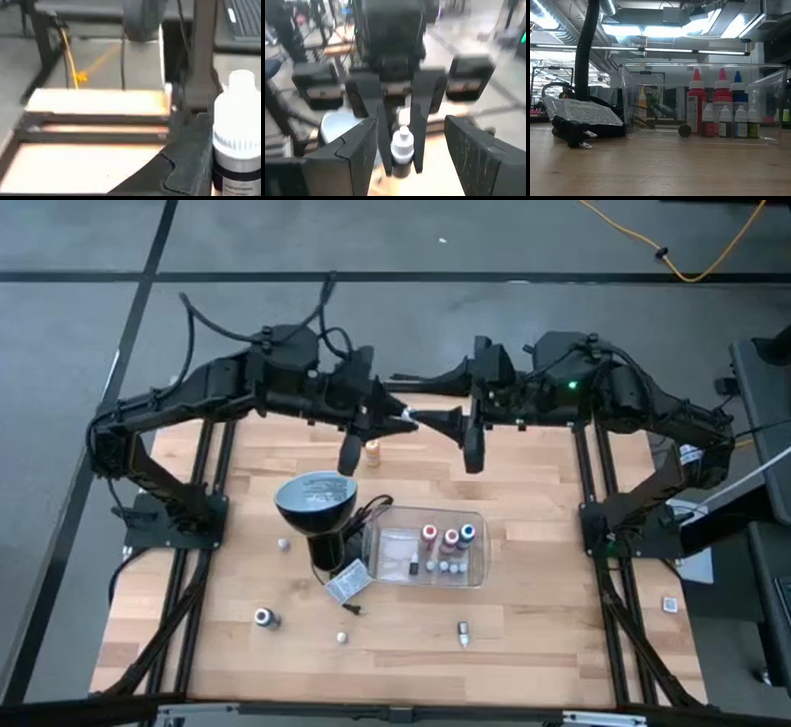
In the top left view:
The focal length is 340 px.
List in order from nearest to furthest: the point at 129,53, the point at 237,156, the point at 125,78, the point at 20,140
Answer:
the point at 237,156
the point at 20,140
the point at 125,78
the point at 129,53

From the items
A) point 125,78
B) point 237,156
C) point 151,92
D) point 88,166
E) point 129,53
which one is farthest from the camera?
point 129,53

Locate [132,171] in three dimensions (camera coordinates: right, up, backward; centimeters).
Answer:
(0.8, -14.2, -67.8)

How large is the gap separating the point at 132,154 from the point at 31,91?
1709 millimetres

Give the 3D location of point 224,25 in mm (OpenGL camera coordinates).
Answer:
(274, 214, -946)

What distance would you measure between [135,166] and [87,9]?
46.0 centimetres

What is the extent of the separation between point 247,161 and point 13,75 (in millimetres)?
2493

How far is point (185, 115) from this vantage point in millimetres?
719

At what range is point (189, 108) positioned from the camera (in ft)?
2.129

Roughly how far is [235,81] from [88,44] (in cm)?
266.4

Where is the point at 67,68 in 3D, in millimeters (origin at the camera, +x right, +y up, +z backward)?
(-419, 209, -2475)

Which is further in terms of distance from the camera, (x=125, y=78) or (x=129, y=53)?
(x=129, y=53)

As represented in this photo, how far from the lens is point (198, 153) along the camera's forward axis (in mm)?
76

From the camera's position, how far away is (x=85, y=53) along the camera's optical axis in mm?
2605

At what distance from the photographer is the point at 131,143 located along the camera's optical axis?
733 millimetres

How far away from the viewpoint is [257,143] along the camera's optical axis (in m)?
0.085

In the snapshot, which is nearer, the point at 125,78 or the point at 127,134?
the point at 127,134

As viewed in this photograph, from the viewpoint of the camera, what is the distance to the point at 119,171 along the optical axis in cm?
68.2

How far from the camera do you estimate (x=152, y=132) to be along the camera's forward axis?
742mm

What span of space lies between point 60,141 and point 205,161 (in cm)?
69.8

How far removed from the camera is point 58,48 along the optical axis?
2.641 metres

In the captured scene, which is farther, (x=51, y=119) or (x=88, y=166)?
(x=51, y=119)

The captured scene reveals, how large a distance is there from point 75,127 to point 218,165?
0.701 meters
